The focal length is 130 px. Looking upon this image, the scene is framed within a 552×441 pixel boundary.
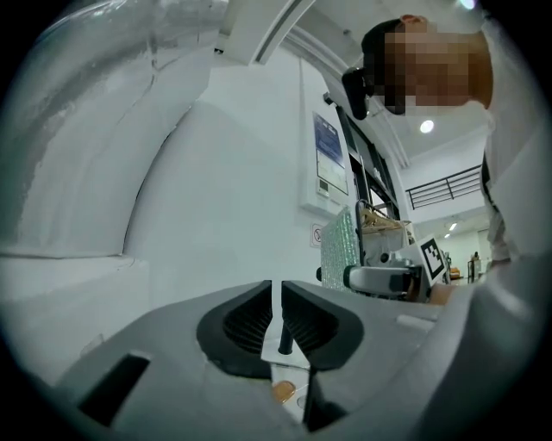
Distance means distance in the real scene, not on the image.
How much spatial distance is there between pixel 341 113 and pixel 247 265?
3818mm

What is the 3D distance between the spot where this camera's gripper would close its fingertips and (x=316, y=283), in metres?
0.53

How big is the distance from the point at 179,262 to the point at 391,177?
544.1 centimetres

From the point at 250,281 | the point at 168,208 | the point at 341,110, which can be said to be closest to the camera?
the point at 168,208

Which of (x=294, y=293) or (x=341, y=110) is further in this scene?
(x=341, y=110)

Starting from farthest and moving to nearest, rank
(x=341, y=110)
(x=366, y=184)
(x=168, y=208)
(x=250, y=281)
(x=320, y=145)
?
(x=341, y=110)
(x=366, y=184)
(x=320, y=145)
(x=250, y=281)
(x=168, y=208)

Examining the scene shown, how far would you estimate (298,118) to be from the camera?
2.475 ft

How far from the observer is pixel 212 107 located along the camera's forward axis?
45.0 centimetres

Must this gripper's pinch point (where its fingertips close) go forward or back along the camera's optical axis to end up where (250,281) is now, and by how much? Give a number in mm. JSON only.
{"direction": "forward", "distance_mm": 288}

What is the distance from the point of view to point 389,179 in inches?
130.39

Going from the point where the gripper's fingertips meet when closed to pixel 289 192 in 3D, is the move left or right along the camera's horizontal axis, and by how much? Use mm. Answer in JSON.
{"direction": "right", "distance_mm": 50}

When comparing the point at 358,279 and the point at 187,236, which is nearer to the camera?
the point at 358,279

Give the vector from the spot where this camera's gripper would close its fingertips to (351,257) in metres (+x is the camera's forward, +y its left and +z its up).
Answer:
(0.024, -0.078, 0.009)

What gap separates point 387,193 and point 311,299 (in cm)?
353.9

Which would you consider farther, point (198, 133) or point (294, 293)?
point (198, 133)

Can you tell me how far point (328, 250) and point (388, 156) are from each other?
5.90 metres

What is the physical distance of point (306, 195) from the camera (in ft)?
1.88

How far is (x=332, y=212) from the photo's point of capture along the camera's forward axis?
2.109ft

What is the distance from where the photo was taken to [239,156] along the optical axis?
1.559 ft

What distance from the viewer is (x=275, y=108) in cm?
65.8

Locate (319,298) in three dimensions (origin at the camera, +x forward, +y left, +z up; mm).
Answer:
(74, -28, -52)

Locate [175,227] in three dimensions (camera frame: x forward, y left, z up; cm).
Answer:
(32.1, 29.0, -2.8)

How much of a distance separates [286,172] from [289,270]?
0.43 m

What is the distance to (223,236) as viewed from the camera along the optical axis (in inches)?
15.38

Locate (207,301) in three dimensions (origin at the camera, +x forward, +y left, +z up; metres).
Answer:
(0.069, 0.044, -0.053)

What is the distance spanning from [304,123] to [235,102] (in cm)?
45.5

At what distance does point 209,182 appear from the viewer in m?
0.40
